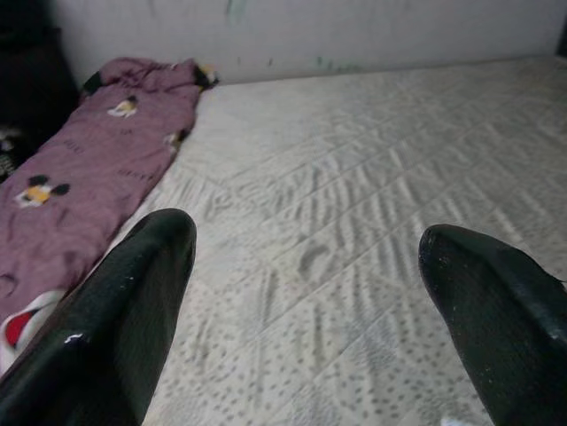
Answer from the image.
The estimated depth of the surface at x=348, y=387 from the camera is 41 centimeters.
Straight-line distance, the surface at x=11, y=208 to the surface at x=414, y=343: 85 centimeters.
Taking the surface at x=423, y=358 as the reference, the surface at x=204, y=112 is farther away by 72 centimeters.
The surface at x=445, y=103 has a depth from the camera of 103 centimeters.
